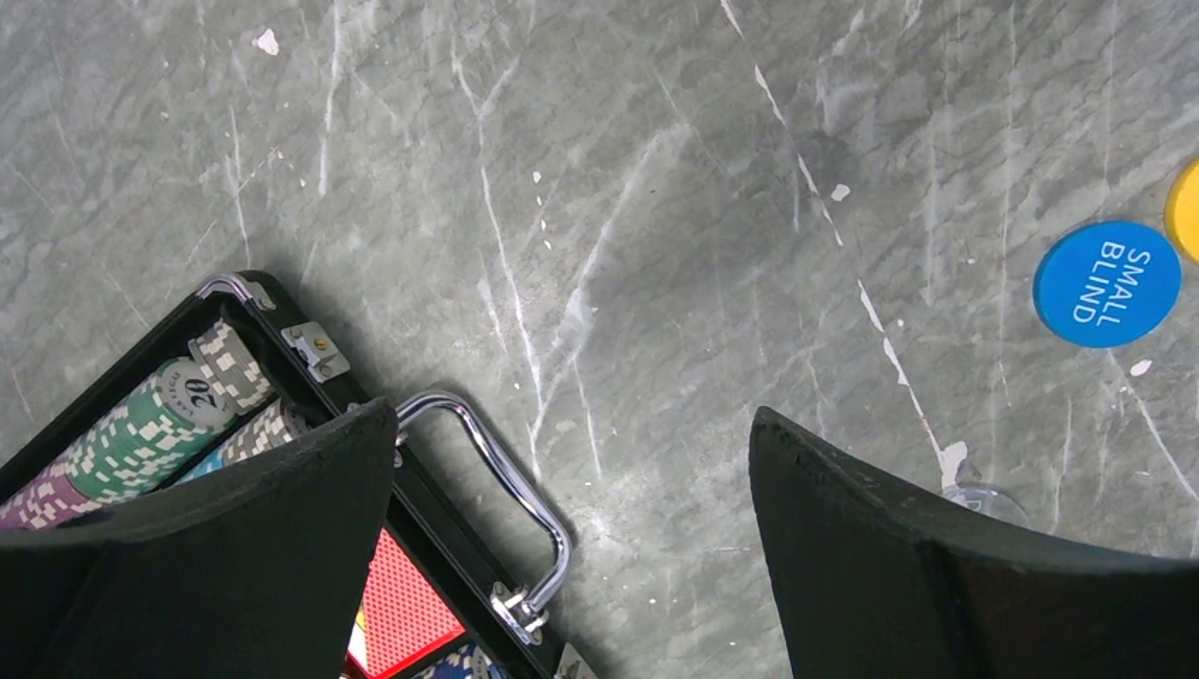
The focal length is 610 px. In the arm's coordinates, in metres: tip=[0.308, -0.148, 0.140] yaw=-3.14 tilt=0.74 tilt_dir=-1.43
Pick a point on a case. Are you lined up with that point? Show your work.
Case: pixel (439, 532)
Where the gripper would land if lowered vertically: (621, 339)
Offset right in the picture ≈ -0.078 m
Offset up in the picture ≈ -0.086 m
Picture right, in the arm's axes = (cos(yaw), sin(yaw)) = (cos(-3.14), sin(-3.14)) = (-1.000, -0.002)
Picture up, in the arm's axes = (-sin(yaw), cos(yaw)) = (0.002, -1.000)
Move = offset right × picture right + offset up × picture up = -0.078 × (-1.000, -0.002) + (-0.086) × (0.002, -1.000) = (0.078, 0.086) m
Target = tip + move = (0.308, -0.148) + (0.078, 0.086) = (0.386, -0.062) m
Length of the move = √(0.078² + 0.086²) = 0.116 m
Lined up (within 0.02 m)? 0.116 ≥ 0.02, so no
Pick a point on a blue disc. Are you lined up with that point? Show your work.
Blue disc: pixel (1107, 283)
Where the gripper would land if lowered vertically: (621, 339)
Offset right in the picture ≈ 0.193 m
Offset up in the picture ≈ 0.030 m
Picture right, in the arm's axes = (cos(yaw), sin(yaw)) = (cos(-3.14), sin(-3.14)) = (-1.000, -0.002)
Picture up, in the arm's axes = (-sin(yaw), cos(yaw)) = (0.002, -1.000)
Move = offset right × picture right + offset up × picture up = 0.193 × (-1.000, -0.002) + 0.030 × (0.002, -1.000) = (-0.193, -0.030) m
Target = tip + move = (0.308, -0.148) + (-0.193, -0.030) = (0.115, -0.178) m
Length of the move = √((-0.193)² + (-0.030)²) = 0.195 m
Lined up (within 0.02 m)? 0.195 ≥ 0.02, so no
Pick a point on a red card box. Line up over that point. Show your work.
Red card box: pixel (402, 613)
Where the gripper would land if lowered vertically: (621, 339)
Offset right in the picture ≈ -0.100 m
Offset up in the picture ≈ -0.132 m
Picture right, in the arm's axes = (cos(yaw), sin(yaw)) = (cos(-3.14), sin(-3.14)) = (-1.000, -0.002)
Picture up, in the arm's axes = (-sin(yaw), cos(yaw)) = (0.002, -1.000)
Move = offset right × picture right + offset up × picture up = -0.100 × (-1.000, -0.002) + (-0.132) × (0.002, -1.000) = (0.100, 0.132) m
Target = tip + move = (0.308, -0.148) + (0.100, 0.132) = (0.408, -0.016) m
Length of the move = √(0.100² + 0.132²) = 0.166 m
Lined up before the move (within 0.02 m)? 0.166 ≥ 0.02, so no
